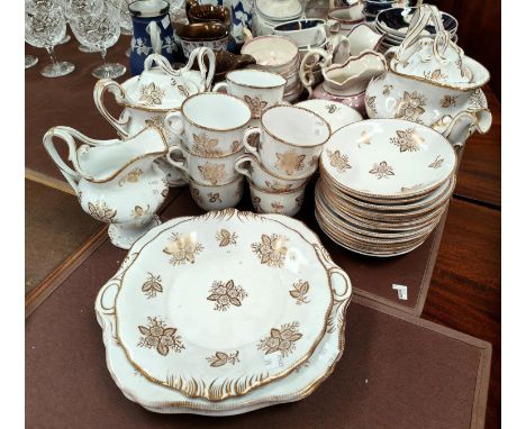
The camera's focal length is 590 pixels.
[request] Determine the distance from the large cake plate at pixel <224, 361> to the white teacup at pixel <289, 140>.
[reply] approximately 286 millimeters
[request] Camera-to-large cake plate at pixel <224, 361> range?
[reply] approximately 580 millimeters
[request] how wide the large cake plate at pixel <224, 361> is?
[reply] approximately 252 millimeters
[request] Estimate the camera's range to the white teacup at pixel <289, 140>.
[reply] approximately 729 millimeters
[request] Would a ruler show the white teacup at pixel <289, 140> as wider than 30 millimeters? Return a boolean.
[reply] true
